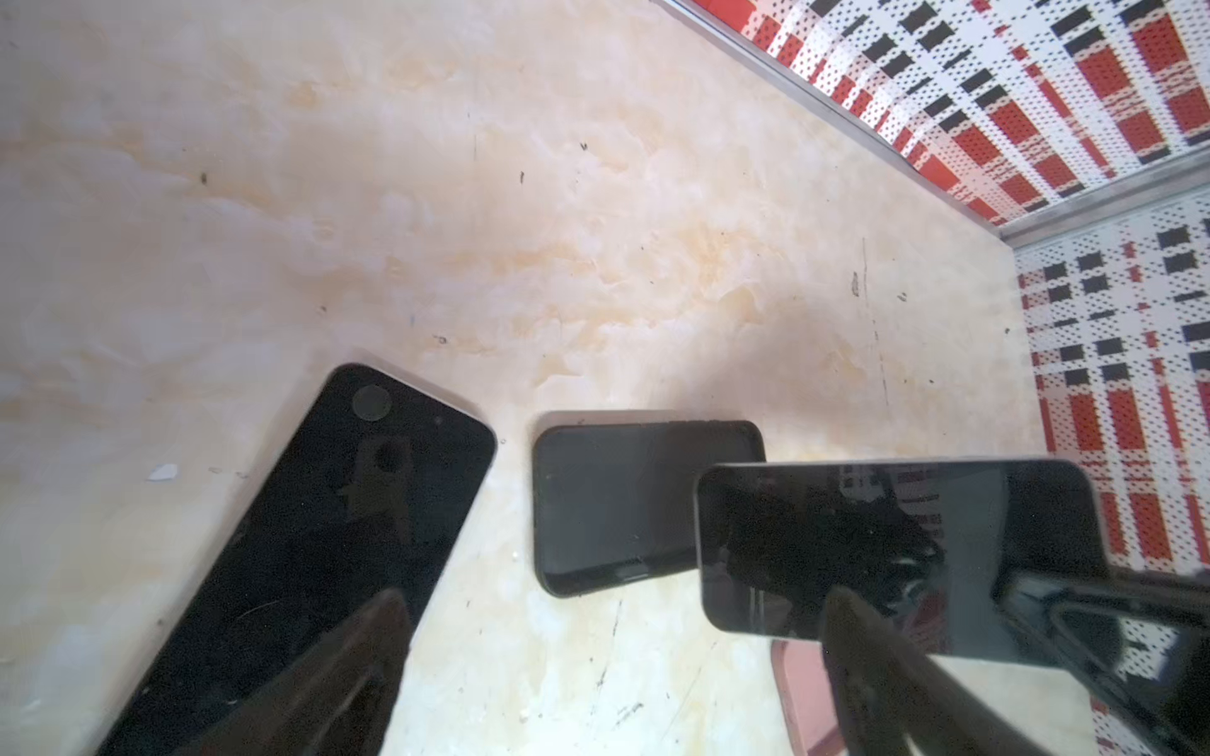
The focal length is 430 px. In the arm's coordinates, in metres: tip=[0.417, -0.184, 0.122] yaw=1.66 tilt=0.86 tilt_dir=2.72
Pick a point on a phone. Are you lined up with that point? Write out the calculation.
Phone: at (905, 531)
Going straight down, the gripper lands at: (485, 558)
Gap right in the image ~ 0.139 m
Gap up in the image ~ 0.011 m
Image right, in the arm's axes = (cos(yaw), sin(yaw)) = (cos(1.66), sin(1.66)) = (-0.089, 0.996)
Image up, in the arm's axes = (-sin(yaw), cos(yaw)) = (-0.996, -0.089)
Move = gap right * image right + gap up * image up = 0.139 * (-0.089, 0.996) + 0.011 * (-0.996, -0.089) = (-0.023, 0.137) m
Goal = tip + move = (0.417, -0.184) + (-0.023, 0.137) = (0.394, -0.047) m
Length of the move = sqrt((-0.023)**2 + 0.137**2) = 0.139 m
Lined up (within 0.02 m)? 0.139 >= 0.02, so no
